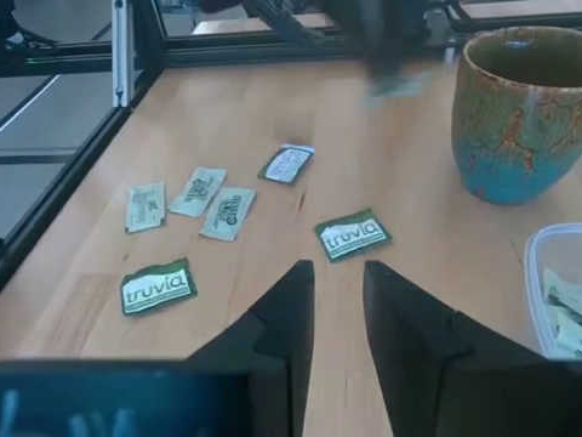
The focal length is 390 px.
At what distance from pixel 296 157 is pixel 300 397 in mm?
331

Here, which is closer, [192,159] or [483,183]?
[483,183]

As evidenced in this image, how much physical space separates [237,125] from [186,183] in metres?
0.106

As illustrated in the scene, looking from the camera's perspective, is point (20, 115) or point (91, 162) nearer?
point (91, 162)

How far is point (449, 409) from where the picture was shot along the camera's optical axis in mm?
59

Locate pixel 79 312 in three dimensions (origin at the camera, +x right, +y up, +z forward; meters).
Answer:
(-0.153, -0.068, 0.288)

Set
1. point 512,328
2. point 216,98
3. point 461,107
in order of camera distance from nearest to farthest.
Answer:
point 512,328 → point 461,107 → point 216,98

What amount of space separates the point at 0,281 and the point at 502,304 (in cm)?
37.5

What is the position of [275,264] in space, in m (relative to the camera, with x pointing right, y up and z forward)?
(-0.011, -0.034, 0.300)

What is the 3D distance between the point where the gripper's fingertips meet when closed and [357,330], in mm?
157

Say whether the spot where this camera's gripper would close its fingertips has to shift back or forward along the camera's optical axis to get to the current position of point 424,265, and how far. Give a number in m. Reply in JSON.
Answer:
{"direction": "forward", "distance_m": 0.174}

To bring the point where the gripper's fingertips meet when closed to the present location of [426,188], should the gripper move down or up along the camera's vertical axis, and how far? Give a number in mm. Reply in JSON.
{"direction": "up", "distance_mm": 45}

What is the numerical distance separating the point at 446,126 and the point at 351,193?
143 millimetres

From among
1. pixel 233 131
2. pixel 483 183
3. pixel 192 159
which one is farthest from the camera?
pixel 233 131

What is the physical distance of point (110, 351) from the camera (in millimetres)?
264

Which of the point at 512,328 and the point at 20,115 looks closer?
the point at 512,328

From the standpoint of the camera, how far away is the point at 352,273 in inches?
11.23

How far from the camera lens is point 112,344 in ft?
0.876

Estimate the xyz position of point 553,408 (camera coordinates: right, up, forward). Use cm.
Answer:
(2.7, -1.9, 3.8)

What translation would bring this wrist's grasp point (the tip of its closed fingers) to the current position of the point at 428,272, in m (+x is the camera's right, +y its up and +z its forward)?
(0.084, -0.020, 0.169)

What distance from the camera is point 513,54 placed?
29.2 centimetres

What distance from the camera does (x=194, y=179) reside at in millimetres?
385

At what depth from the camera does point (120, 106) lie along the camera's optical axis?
1.669 ft

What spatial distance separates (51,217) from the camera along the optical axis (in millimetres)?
375

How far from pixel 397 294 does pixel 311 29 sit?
0.557 meters

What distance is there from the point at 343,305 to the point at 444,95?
0.307 m

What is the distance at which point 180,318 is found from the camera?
27.5 centimetres
